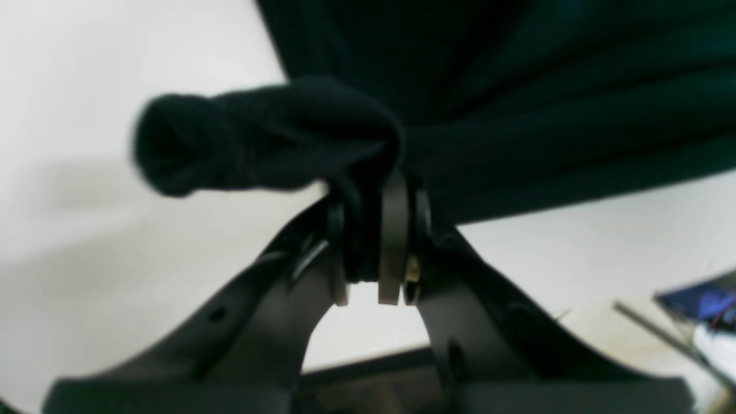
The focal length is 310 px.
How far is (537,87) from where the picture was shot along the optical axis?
0.450 ft

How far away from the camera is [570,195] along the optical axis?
15.4 centimetres

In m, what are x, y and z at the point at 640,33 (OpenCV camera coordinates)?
(0.118, -0.079, 0.136)

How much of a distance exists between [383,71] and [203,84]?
0.084m

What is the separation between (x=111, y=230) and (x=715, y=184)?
12.31 inches

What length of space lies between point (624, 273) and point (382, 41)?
170mm

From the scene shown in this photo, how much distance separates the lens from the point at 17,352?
0.639ft

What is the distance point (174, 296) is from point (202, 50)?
131 mm

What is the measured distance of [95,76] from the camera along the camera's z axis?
0.478ft

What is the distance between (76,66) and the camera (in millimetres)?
145

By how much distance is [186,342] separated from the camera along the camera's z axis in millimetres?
54

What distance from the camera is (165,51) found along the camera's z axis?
0.141 metres

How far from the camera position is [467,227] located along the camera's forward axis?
0.156 metres

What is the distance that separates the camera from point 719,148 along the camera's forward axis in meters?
0.147

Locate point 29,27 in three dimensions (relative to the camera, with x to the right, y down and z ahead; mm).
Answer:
(-161, -86, 142)

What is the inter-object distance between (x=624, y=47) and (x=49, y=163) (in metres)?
0.283

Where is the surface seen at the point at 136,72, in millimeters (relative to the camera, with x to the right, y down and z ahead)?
(-111, -64, 144)

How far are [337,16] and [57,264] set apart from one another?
0.203m
